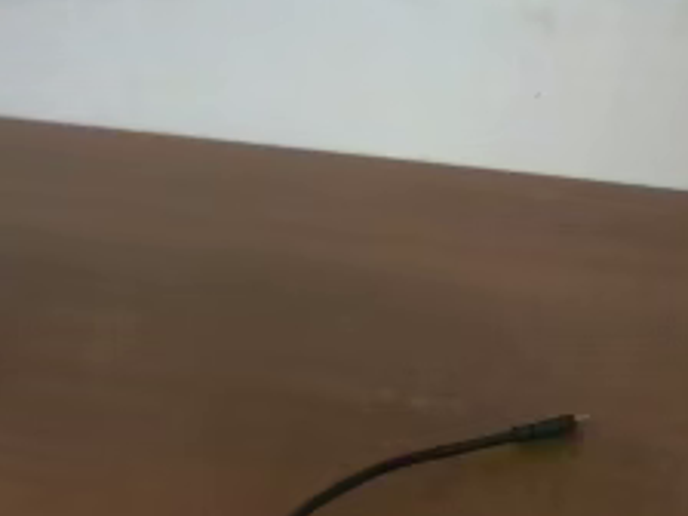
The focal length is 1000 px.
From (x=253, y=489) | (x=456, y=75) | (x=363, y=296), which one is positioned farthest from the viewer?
(x=456, y=75)

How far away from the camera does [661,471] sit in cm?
36.6

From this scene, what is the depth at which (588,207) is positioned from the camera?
0.575m

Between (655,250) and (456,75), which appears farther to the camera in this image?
(456,75)

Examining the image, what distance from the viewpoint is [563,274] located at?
50.5cm

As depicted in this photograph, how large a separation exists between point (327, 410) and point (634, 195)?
268mm

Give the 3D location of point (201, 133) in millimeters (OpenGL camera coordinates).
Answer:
(-89, 81, -686)

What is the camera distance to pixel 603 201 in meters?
0.582

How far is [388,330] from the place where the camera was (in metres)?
0.469

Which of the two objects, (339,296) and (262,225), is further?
(262,225)

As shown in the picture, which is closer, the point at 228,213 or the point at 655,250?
the point at 655,250

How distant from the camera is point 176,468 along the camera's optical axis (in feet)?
1.281

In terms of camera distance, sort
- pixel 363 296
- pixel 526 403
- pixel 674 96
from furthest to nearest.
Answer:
pixel 674 96 → pixel 363 296 → pixel 526 403

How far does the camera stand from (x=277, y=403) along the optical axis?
422 mm

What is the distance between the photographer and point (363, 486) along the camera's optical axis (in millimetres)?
373

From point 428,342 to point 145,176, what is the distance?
0.253 metres

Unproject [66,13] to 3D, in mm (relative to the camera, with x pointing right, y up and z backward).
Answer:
(-170, 153, -677)

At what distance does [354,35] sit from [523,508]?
13.88 inches

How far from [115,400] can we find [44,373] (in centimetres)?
3.9

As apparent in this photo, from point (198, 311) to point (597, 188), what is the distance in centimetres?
25.3

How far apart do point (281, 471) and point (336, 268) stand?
0.522ft

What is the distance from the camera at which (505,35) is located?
0.588 m

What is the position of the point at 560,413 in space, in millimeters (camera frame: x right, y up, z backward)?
(89, -64, -402)
